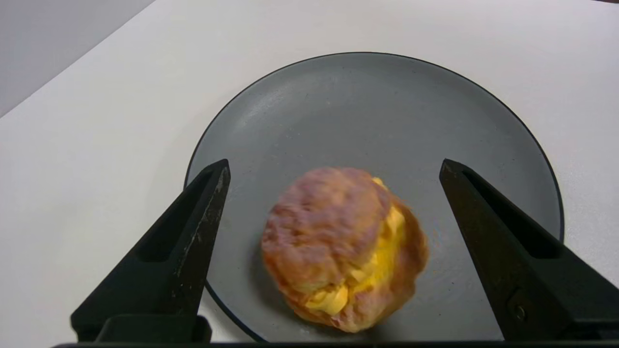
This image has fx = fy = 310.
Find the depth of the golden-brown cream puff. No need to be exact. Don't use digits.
One hundred twenty-six millimetres.
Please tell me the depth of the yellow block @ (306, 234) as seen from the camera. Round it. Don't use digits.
Not in frame.
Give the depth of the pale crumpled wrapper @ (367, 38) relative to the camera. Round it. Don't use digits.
No pale crumpled wrapper in this image.
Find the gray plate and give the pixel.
(387, 106)
